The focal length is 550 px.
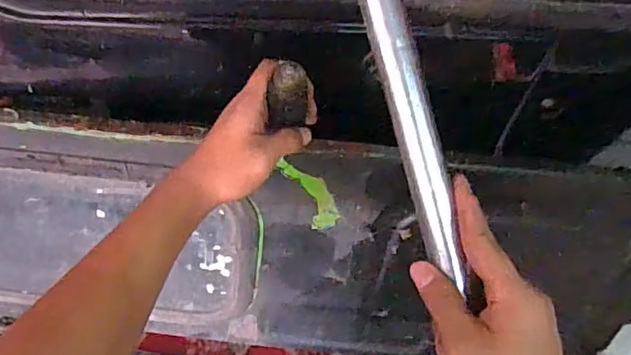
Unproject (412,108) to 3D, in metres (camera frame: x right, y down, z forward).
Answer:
(0.058, -0.043, 0.346)

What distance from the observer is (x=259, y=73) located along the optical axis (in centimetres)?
43.2

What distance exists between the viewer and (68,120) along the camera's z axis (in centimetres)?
52.4

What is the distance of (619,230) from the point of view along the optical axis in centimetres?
65.1

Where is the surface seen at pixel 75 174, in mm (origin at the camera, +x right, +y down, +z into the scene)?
(-253, -3, 551)

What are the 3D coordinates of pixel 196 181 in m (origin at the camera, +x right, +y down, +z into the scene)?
(-0.091, 0.003, 0.406)

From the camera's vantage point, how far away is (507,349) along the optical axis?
316 mm

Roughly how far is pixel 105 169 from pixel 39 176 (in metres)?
0.08

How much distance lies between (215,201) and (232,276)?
0.27m

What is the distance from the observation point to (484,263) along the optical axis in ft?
1.08

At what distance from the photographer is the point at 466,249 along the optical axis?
13.36 inches

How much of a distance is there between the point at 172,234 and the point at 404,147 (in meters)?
0.18

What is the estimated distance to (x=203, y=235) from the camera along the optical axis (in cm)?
61.9

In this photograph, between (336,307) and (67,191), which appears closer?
(67,191)

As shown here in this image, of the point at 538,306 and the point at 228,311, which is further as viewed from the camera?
the point at 228,311

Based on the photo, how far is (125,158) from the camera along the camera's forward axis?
0.54 m

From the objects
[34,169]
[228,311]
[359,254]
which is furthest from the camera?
[228,311]

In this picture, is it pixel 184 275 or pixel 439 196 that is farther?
pixel 184 275

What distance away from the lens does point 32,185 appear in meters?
0.57

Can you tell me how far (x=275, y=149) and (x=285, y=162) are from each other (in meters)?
0.12

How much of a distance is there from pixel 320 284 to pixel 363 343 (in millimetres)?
140

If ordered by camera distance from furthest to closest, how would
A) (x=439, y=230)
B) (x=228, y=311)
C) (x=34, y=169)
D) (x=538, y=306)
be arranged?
1. (x=228, y=311)
2. (x=34, y=169)
3. (x=439, y=230)
4. (x=538, y=306)

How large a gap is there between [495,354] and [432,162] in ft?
0.38
